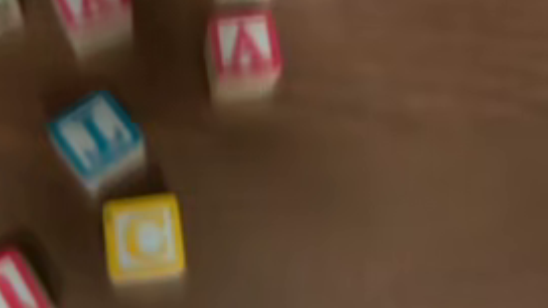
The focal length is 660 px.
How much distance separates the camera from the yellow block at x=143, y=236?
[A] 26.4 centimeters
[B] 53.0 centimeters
[A]
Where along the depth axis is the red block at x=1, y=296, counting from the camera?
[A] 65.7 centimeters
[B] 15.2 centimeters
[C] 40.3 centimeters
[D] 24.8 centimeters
[D]
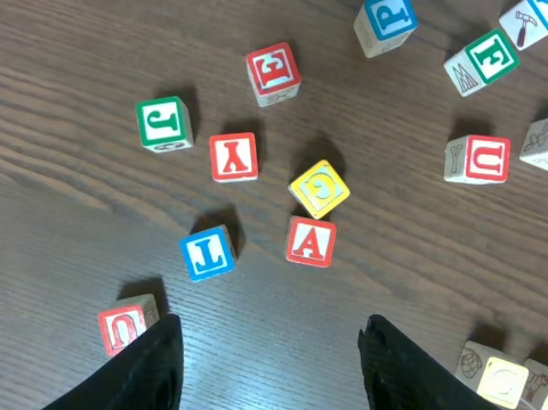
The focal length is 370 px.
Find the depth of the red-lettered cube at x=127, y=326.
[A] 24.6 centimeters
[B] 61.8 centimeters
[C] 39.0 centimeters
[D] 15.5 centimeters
[A]
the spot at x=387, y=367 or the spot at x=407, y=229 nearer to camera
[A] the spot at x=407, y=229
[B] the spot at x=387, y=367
[B]
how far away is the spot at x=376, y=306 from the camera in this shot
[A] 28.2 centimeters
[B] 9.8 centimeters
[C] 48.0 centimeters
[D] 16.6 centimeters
[A]
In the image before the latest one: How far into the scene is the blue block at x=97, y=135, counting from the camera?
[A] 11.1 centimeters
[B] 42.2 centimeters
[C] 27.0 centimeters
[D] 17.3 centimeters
[C]
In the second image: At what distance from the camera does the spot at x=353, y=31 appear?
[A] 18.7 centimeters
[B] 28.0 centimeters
[B]
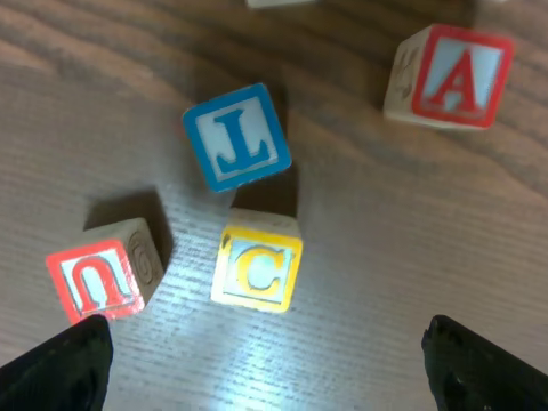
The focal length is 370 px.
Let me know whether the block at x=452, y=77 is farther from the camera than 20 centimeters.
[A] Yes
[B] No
[B]
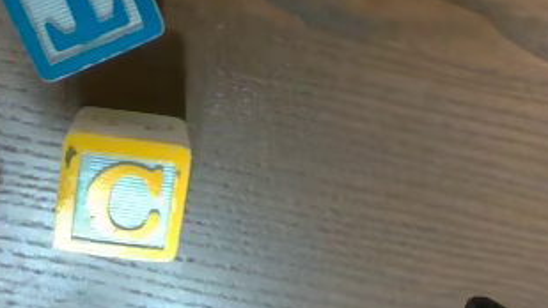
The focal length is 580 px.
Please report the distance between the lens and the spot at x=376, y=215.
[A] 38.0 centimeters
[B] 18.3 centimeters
[B]
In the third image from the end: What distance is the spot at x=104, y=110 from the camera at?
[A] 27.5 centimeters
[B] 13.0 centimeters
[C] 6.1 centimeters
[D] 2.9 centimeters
[A]
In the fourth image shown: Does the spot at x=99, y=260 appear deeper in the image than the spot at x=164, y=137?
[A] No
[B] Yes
[B]
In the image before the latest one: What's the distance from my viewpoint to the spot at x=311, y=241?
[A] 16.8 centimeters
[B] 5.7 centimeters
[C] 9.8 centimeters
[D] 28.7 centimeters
[A]
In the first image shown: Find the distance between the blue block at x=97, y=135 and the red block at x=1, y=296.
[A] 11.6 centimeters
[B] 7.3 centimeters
[B]
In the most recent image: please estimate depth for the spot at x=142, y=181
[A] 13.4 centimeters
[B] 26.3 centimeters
[A]
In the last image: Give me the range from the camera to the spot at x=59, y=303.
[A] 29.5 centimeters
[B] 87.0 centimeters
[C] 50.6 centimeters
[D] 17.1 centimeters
[D]
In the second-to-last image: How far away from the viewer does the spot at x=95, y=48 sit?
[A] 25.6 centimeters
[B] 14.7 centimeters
[B]
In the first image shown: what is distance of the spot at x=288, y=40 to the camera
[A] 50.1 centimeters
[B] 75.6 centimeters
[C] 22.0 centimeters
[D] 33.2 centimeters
[D]
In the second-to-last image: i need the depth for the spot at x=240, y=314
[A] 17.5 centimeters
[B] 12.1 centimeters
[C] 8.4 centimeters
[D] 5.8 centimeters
[A]
